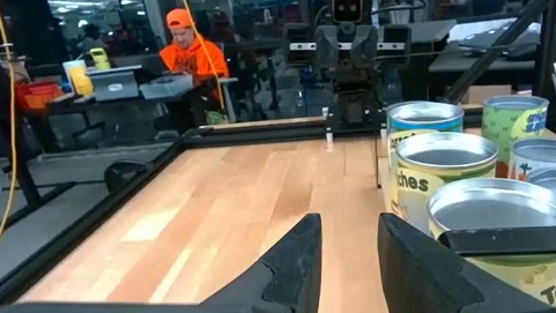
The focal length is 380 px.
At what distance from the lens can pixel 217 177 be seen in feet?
2.15

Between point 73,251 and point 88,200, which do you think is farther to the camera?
point 88,200

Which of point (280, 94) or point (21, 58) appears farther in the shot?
point (280, 94)

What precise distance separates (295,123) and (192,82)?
1.54m

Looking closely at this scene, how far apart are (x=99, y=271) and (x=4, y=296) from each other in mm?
87

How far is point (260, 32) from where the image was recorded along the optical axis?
11.469 ft

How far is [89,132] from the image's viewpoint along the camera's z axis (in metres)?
3.82

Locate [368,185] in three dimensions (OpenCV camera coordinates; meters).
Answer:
(0.134, 0.043, 0.541)

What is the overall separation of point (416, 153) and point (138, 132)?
12.414 feet

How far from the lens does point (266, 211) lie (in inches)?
20.11

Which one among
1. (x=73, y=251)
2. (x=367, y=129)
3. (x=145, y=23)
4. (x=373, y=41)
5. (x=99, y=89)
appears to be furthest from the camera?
(x=145, y=23)

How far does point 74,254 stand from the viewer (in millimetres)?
484

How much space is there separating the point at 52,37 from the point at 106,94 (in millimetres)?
2026

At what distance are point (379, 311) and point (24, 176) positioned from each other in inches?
136.65

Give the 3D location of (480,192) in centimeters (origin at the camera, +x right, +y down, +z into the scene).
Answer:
(11.0, 1.9, 19.2)

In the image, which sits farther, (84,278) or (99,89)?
(99,89)

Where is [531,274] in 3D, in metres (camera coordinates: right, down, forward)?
(0.106, 0.050, 0.146)

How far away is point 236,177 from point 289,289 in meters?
0.59

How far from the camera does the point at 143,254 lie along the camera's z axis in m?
0.46

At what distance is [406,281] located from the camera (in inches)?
3.05

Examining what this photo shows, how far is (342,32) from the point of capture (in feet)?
1.82

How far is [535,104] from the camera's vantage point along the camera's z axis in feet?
1.22

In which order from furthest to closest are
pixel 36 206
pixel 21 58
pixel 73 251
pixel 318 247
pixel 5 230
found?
1. pixel 36 206
2. pixel 5 230
3. pixel 21 58
4. pixel 73 251
5. pixel 318 247
